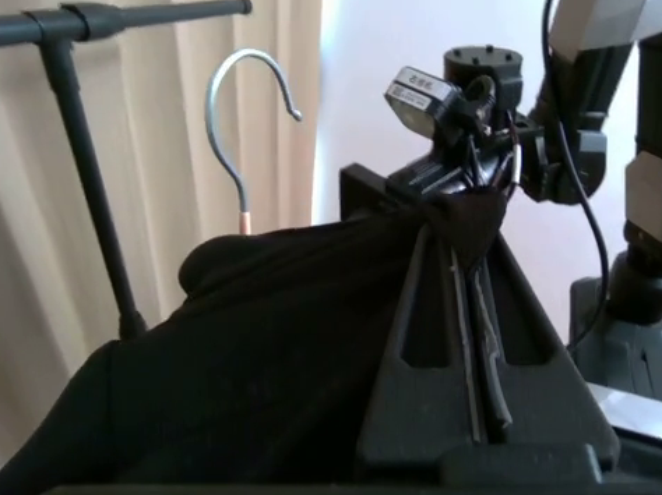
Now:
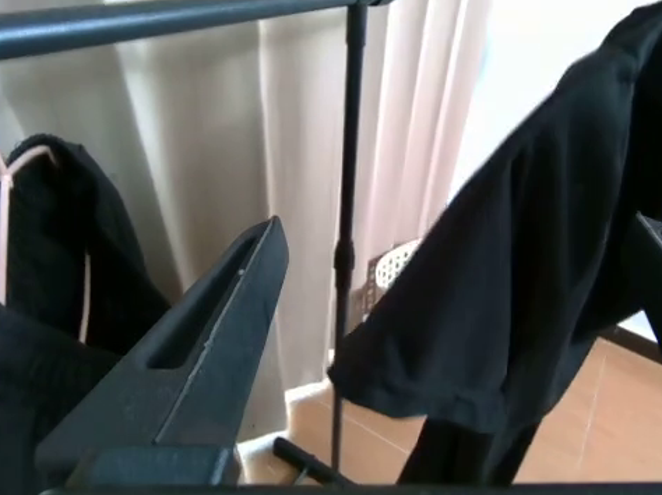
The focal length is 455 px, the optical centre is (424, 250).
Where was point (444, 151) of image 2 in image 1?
[297, 181]
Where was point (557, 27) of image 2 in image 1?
[392, 48]
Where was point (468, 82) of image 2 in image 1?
[311, 109]
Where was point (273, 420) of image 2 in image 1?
out of view
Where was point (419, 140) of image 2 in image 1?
[261, 173]
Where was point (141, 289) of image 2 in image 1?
out of view
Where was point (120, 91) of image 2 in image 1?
out of view
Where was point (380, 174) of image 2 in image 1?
[215, 216]
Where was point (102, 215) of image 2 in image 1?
out of view
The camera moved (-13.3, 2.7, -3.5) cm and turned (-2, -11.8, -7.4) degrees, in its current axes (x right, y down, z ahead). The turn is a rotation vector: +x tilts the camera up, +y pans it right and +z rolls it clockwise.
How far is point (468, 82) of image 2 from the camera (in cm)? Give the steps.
Match in image 1: (311, 109)
Lens distortion: small
Without the rotation = (311, 109) rotated by (2, 11.8, 7.4) degrees = (426, 88)
Parallax in x = 426 - 468 = -42 px
Pixels from centre = 426 - 424 = 2 px
Depth = (focal length × move right - pixels from centre × move ahead) / parallax = (455 × (-13.3) - 2 × (-3.5)) / (-42) = (-6051.5 - (-7)) / (-42) = -6044.5 / (-42) = 143.9 cm
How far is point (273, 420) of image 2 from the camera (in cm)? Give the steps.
Match in image 1: out of view, so can't triangulate
Estimated depth ≈ 120.2 cm
